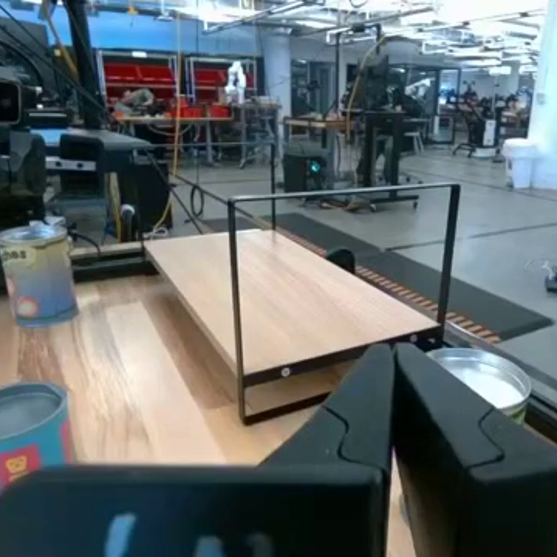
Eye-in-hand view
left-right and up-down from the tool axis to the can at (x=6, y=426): Left 22.7 cm; down 14.2 cm.
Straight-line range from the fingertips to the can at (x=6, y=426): 31.7 cm.
